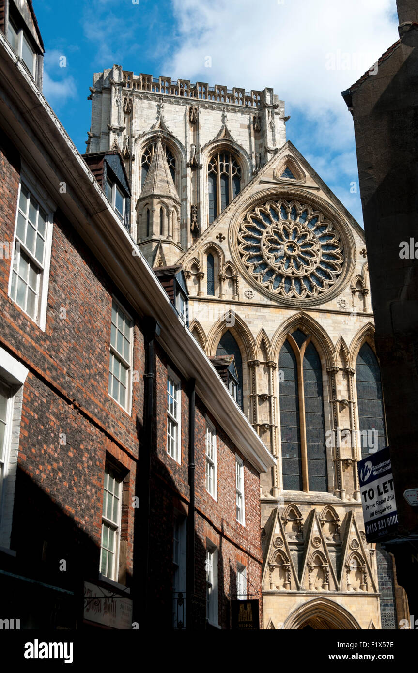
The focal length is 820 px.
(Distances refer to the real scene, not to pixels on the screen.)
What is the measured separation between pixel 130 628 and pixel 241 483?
9209 mm

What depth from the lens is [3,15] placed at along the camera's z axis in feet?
35.2

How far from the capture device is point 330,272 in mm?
30234

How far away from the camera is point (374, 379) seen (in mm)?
28438

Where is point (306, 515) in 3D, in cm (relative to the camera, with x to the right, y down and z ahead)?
(311, 568, 2594)

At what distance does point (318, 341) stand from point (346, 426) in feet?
10.7

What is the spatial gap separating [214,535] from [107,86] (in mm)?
38191

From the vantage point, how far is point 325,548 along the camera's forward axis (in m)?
25.3

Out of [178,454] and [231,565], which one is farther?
[231,565]

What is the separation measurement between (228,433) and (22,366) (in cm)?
1082

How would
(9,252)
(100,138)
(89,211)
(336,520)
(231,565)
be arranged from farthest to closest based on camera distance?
(100,138) > (336,520) > (231,565) > (89,211) > (9,252)

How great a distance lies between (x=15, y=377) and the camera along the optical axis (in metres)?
9.23

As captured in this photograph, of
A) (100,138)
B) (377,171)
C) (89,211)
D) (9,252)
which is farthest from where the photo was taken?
(100,138)

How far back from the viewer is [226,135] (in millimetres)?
50250

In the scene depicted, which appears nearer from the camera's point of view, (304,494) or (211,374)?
(211,374)

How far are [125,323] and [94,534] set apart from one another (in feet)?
12.9

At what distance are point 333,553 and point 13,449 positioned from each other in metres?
18.4

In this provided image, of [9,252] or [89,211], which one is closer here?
[9,252]

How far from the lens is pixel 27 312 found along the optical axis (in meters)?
10.1

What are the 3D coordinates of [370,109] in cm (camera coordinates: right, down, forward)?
(297, -417, 1498)

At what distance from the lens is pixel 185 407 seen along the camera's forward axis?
16.5m

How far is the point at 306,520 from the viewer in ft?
84.9
